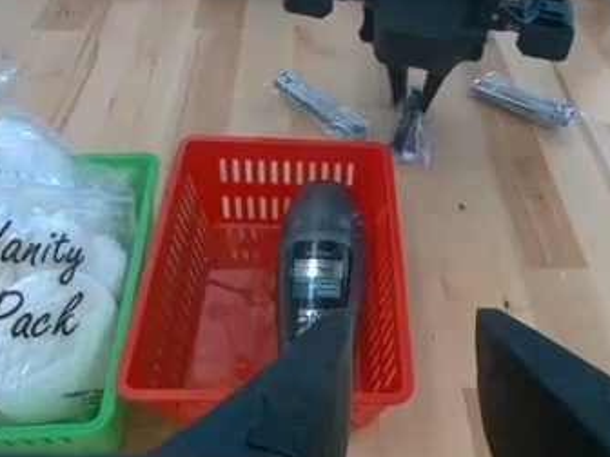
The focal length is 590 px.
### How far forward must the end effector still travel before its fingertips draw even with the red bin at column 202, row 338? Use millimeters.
about 166 millimeters

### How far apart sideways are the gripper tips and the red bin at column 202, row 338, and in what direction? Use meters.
left 0.096 meters

